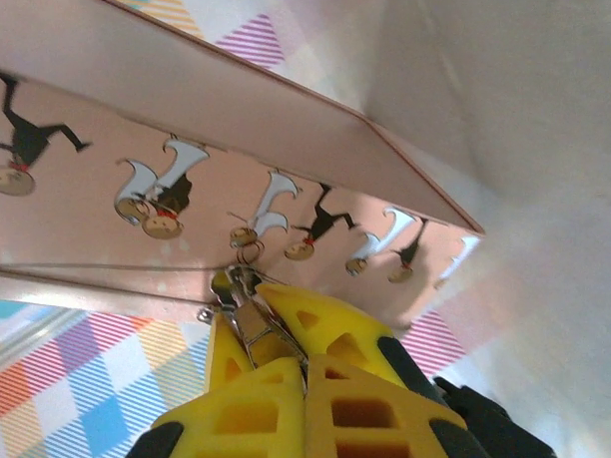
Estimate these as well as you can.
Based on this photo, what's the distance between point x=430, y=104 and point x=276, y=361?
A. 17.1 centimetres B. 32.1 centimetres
A.
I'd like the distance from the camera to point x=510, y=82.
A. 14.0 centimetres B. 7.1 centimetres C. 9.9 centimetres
A.
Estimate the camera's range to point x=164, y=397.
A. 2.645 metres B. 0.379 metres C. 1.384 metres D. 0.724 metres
D.
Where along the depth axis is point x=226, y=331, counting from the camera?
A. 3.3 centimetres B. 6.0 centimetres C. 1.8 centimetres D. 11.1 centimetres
D.
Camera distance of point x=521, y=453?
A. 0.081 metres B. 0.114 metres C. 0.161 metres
B.
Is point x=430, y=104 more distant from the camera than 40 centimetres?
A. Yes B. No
B.
